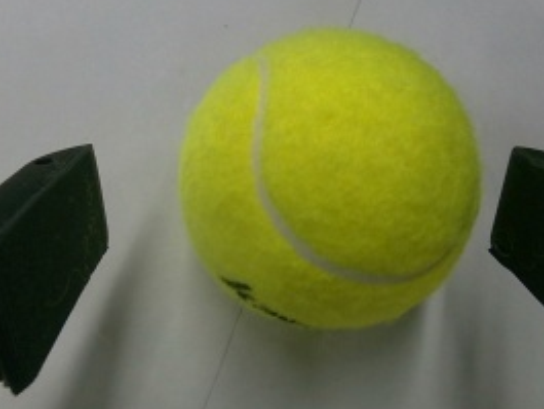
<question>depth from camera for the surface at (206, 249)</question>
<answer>9.0 centimeters</answer>
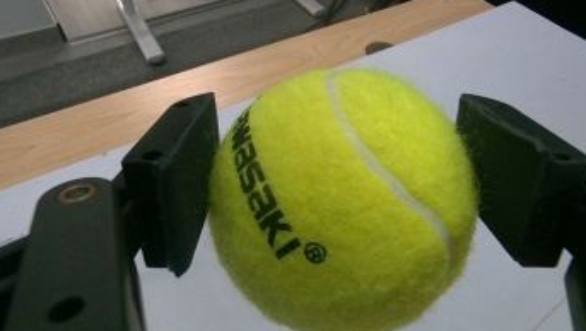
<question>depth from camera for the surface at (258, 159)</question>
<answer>8.8 centimeters</answer>
